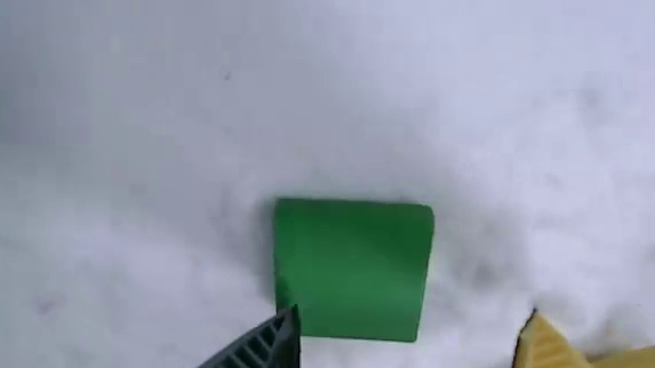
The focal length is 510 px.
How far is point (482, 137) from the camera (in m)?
0.114
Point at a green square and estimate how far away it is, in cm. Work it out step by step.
Position in the image: (352, 266)
Opposite edges: (274, 265), (427, 274)
Span in the image = √((427 - 274)² + (274 - 265)²) = 153 px
Actual span ≈ 3.6 cm
Depth = focal length · actual span / span in the image = 510 · 3.6 / 153 = 12.0 cm
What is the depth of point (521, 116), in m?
0.112
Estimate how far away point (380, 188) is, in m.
0.121
